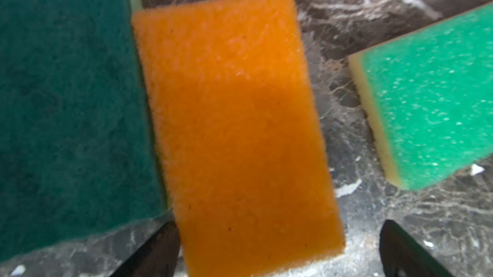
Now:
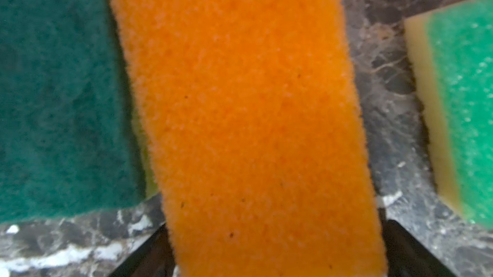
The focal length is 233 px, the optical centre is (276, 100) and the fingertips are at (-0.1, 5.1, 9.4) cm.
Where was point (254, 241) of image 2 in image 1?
[248, 232]
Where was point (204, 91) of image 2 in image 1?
[209, 116]
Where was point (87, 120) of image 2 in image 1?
[120, 147]
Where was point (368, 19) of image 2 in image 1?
[323, 57]
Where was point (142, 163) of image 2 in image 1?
[163, 178]
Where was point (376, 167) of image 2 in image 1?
[341, 163]
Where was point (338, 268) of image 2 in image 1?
[311, 246]
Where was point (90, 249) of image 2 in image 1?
[102, 275]
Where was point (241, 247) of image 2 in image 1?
[237, 238]
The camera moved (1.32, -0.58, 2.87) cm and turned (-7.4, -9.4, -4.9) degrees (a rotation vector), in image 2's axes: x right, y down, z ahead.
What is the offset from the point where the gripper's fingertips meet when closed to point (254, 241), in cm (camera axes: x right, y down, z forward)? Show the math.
Match in image 1: (248, 232)
Lens distortion: small
Without the rotation = (248, 232) rotated by (7.4, 9.4, 4.9) degrees = (278, 193)
Disparity in y = 193 - 241 = -48 px
Pixels from centre = 193 - 100 = 93 px
Depth = (focal length * move down - pixels from centre * move ahead) / disparity = (233 * (-0.58) - 93 * 2.87) / (-48) = (-135.14 - 266.91) / (-48) = -402.05 / (-48) = 8.4 cm
Right of the camera ≈ -0.8 cm
Down from the camera ≈ 4.7 cm
From the fingertips = (right, down, depth) - fingertips = (-0.8, 4.7, 8.4) - (-0.1, 5.1, 9.4) = (-0.7, -0.4, -1.0) cm
Is that point where the fingertips would close? yes
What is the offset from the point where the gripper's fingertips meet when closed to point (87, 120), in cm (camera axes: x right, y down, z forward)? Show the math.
Match in image 1: (120, 147)
Lens distortion: small
Without the rotation = (120, 147) rotated by (7.4, 9.4, 4.9) degrees = (170, 103)
Disparity in x = 170 - 87 = 83 px
Pixels from centre = 170 - 276 = -106 px
Depth = (focal length * move right - pixels from centre * move ahead) / disparity = (233 * 1.32 - (-106) * 2.87) / 83 = (307.56 - (-304.22)) / 83 = 611.78 / 83 = 7.4 cm
Right of the camera = (x - centre x) * depth / focal length = (87 - 276) * 7.4 / 233 = -6.0 cm
Down from the camera = (y - centre y) * depth / focal length = (120 - 100) * 7.4 / 233 = 0.6 cm
From the fingertips = (right, down, depth) - fingertips = (-6.0, 0.6, 7.4) - (-0.1, 5.1, 9.4) = (-5.9, -4.5, -2.0) cm
Is that point where the fingertips would close? no
